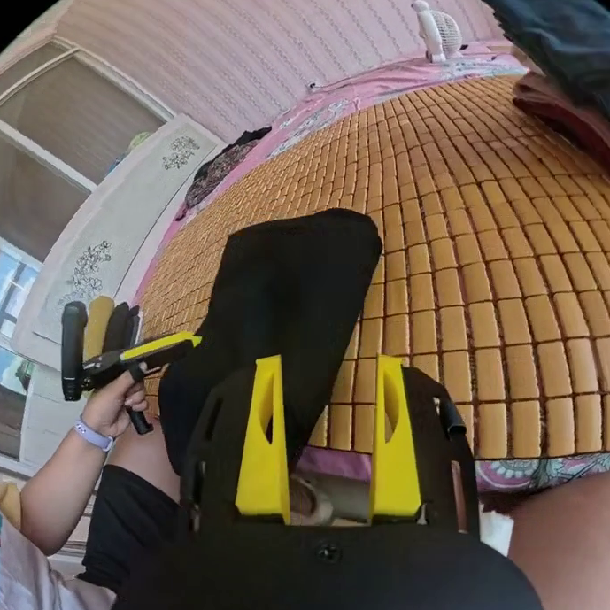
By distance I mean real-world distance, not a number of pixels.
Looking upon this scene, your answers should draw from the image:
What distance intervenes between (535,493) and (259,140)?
5.899ft

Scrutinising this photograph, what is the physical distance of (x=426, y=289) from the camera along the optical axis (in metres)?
0.230

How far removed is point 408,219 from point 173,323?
624 millimetres

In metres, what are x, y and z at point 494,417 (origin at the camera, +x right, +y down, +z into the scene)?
(0.142, 0.078, 0.137)

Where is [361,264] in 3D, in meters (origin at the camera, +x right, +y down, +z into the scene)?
(0.062, -0.046, 0.273)

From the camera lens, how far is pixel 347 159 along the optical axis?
501 mm

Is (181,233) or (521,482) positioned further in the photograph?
(181,233)

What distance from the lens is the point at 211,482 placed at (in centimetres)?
5.7

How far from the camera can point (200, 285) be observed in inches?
24.46

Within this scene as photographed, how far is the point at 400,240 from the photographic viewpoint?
0.932ft

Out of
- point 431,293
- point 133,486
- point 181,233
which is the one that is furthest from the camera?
point 181,233

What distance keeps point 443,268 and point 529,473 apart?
20.7 centimetres

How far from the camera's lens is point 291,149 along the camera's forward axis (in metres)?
0.829

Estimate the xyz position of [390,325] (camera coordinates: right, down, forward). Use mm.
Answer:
(84, 18, 234)

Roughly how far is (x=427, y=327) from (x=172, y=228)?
5.597 ft

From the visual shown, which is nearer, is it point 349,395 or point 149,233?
point 349,395

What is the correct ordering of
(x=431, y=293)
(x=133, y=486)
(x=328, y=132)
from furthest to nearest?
(x=328, y=132)
(x=133, y=486)
(x=431, y=293)

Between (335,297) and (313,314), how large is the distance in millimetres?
29

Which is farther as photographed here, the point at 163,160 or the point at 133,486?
the point at 163,160

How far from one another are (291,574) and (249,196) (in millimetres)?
855

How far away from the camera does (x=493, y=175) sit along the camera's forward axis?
0.245 m

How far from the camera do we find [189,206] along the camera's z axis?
4.790 ft

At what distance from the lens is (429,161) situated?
1.089ft
